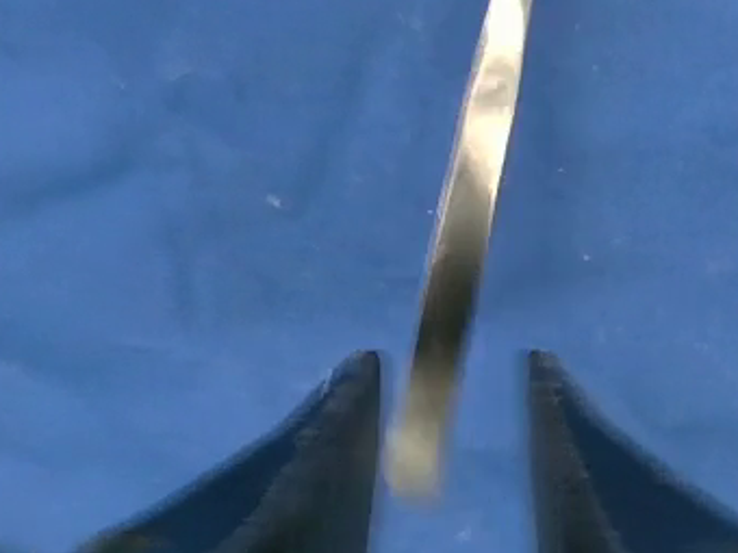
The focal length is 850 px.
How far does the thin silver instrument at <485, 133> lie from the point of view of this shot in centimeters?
18.2 cm
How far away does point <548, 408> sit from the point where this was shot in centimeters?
11.3 cm
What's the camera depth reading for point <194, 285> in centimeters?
21.3 cm
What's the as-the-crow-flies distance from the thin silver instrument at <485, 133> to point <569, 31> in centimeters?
2.9 cm
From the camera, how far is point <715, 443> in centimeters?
20.6 cm
